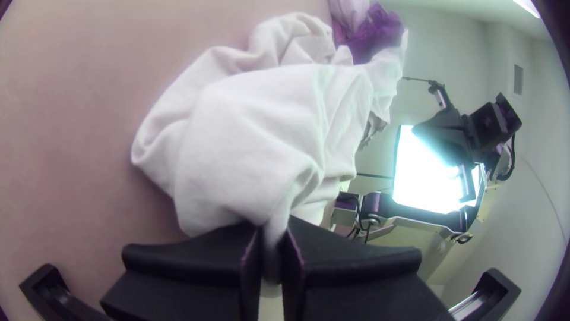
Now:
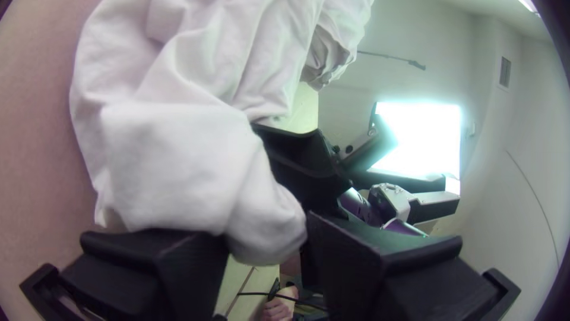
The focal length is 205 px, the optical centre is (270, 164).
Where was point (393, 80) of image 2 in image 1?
[414, 102]
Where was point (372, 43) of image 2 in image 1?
hidden
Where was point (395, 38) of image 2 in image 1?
[415, 59]
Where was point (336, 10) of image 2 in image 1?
[380, 91]
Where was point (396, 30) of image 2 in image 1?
[415, 50]
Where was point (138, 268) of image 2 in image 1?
on the gripper
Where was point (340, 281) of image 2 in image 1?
on the gripper
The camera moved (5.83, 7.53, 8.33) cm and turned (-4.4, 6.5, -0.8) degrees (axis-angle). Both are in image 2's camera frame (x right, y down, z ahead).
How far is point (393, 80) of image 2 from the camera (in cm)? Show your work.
In image 1: (414, 102)
Lens distortion: too large to triangulate
Estimated depth ≈ 138.5 cm
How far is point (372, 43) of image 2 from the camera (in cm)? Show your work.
In image 1: hidden, so can't triangulate
Estimated depth ≈ 133.1 cm
